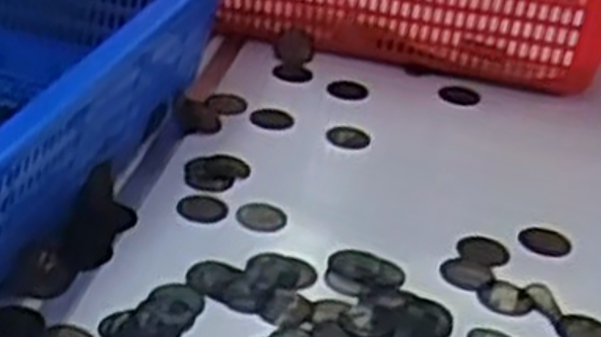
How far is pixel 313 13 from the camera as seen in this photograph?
0.798m

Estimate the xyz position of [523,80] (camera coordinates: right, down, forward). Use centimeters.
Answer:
(14.9, -5.9, 80.2)

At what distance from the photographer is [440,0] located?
771 mm

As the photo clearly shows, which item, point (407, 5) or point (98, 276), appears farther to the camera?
point (407, 5)

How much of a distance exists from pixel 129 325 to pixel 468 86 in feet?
1.159

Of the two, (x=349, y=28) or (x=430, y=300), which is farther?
(x=349, y=28)

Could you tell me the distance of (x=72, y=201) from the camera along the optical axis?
612mm

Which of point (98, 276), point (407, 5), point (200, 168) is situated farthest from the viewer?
point (407, 5)

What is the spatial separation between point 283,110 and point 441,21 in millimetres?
127

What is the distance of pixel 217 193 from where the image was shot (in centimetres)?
64.5

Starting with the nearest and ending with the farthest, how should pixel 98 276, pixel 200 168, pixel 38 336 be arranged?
pixel 38 336 → pixel 98 276 → pixel 200 168

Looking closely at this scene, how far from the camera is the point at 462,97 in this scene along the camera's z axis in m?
0.794

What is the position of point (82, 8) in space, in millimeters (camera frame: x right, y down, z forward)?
(-141, -104, 744)

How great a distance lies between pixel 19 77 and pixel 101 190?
137 mm

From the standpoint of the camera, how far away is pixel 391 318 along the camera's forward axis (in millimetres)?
571

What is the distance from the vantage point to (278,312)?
56.7 cm

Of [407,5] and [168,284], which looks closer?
[168,284]

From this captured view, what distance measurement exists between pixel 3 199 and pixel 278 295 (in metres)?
0.149

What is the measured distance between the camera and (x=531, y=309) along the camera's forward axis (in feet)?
1.950

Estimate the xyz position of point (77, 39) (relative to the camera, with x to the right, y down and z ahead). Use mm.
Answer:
(-146, -84, 750)

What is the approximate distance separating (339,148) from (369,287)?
14.4 cm

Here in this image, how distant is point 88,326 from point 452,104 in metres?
0.330

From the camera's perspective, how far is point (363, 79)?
79.2cm
